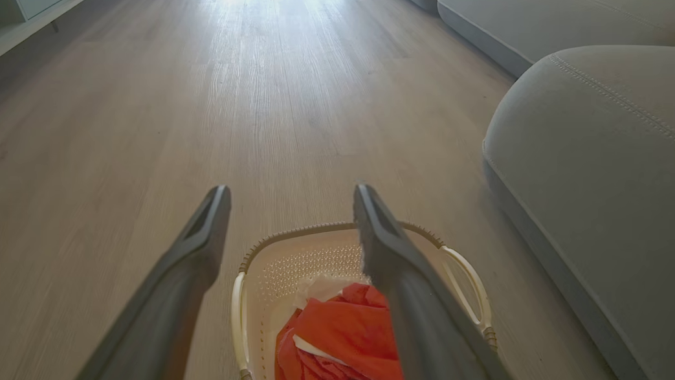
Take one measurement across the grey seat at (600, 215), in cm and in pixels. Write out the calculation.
Actual size ≈ 46.5 cm
Opposite edges: (600, 45), (600, 351)
Apparent size = 351 - 45 = 306 px
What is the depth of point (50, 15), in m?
1.208
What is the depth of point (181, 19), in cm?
168.8
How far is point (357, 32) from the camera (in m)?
1.542
